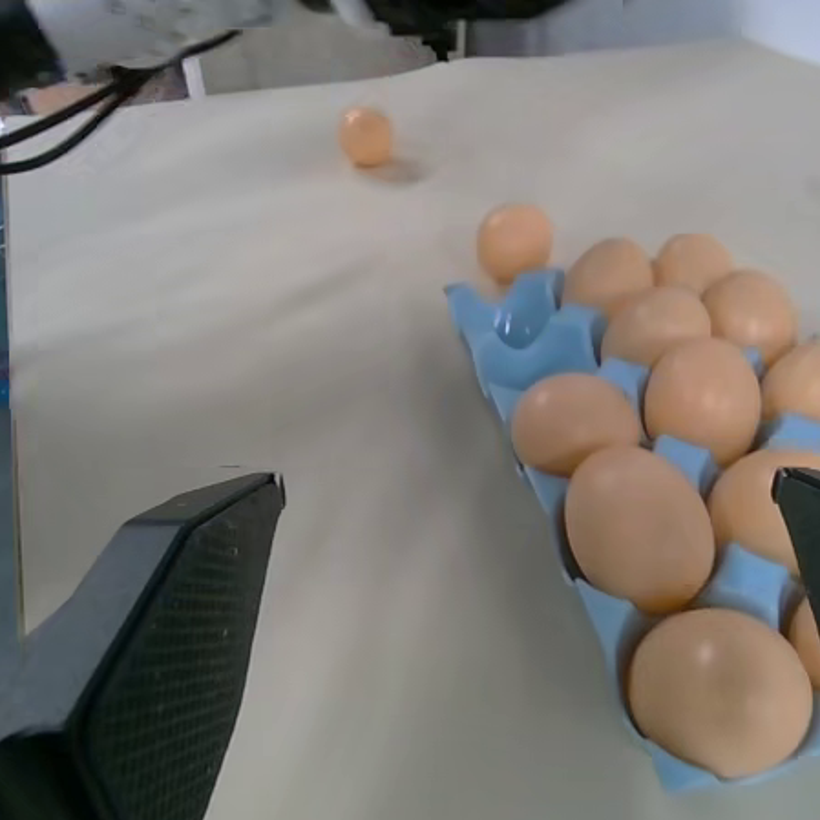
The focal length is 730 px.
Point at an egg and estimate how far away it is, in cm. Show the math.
Pixel: (718, 689)
Edge pixels: (686, 760), (757, 619)
Size in the image = sqrt((757 - 686)**2 + (760 - 619)**2) = 158 px
Actual size ~ 4.1 cm
Distance from the camera = focal length * actual size / size in the image = 730 * 4.1 / 158 = 18.9 cm
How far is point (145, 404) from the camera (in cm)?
31.6
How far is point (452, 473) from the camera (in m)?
0.28
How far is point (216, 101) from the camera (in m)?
0.66
